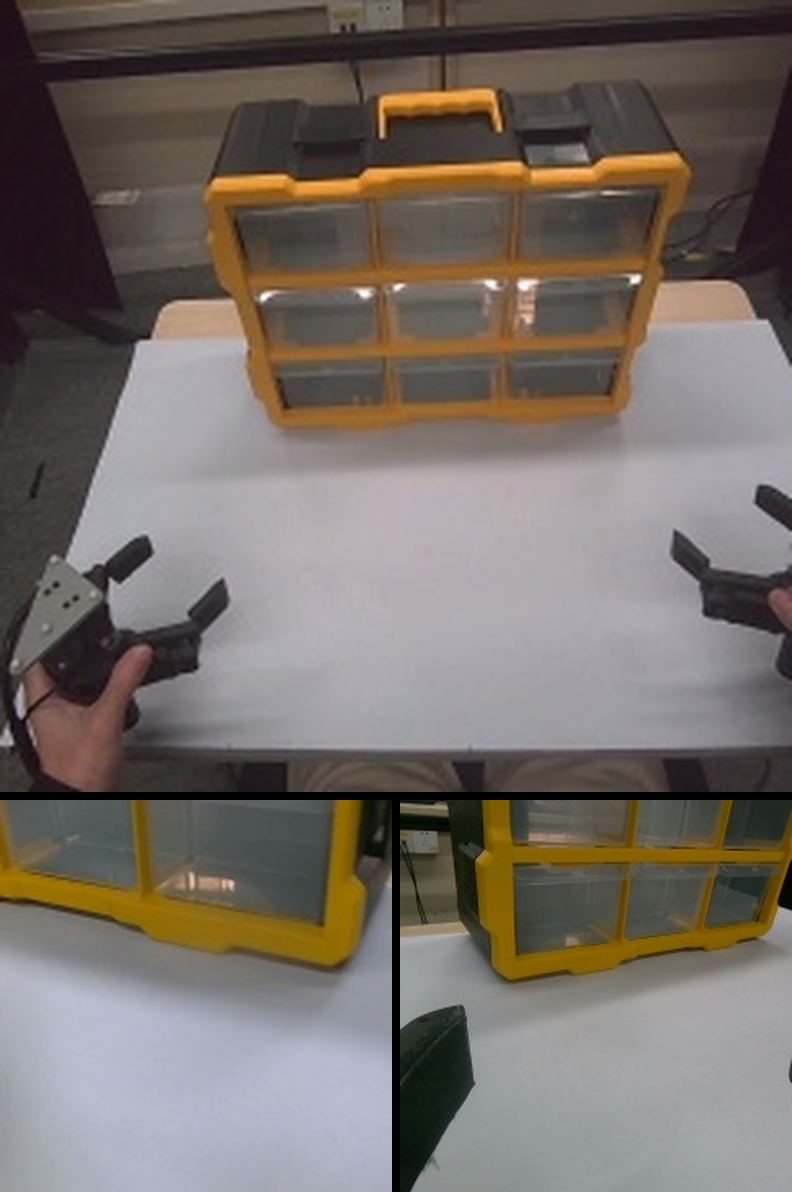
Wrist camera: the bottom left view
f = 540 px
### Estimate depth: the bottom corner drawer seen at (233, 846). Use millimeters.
The bottom corner drawer seen at (233, 846) appears at a camera distance of 304 millimeters.

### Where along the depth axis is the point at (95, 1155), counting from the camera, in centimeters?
The distance between the lens and the point at (95, 1155) is 21.0 centimeters.

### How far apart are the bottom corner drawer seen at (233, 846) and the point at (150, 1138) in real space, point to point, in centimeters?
The real-world distance between the bottom corner drawer seen at (233, 846) and the point at (150, 1138) is approximately 17.0 centimeters.

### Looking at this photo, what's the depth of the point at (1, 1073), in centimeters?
The point at (1, 1073) sits 24.9 centimeters from the camera.

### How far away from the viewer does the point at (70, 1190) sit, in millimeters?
From where the picture was taken, the point at (70, 1190) is about 197 millimeters away.

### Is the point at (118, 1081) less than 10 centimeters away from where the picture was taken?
No.

